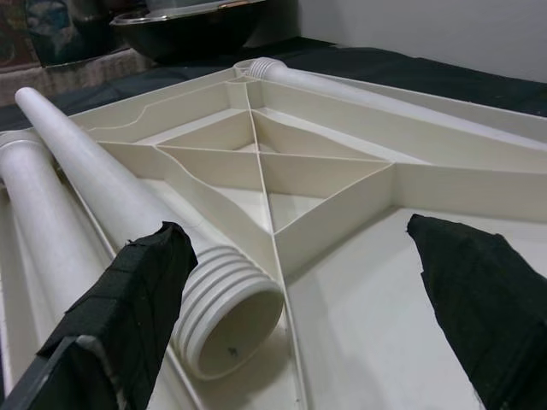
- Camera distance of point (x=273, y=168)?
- Maybe 25.5 centimetres.
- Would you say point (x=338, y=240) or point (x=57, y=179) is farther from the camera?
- The more distant is point (x=57, y=179).
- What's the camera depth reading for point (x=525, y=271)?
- Estimated at 6.5 centimetres.
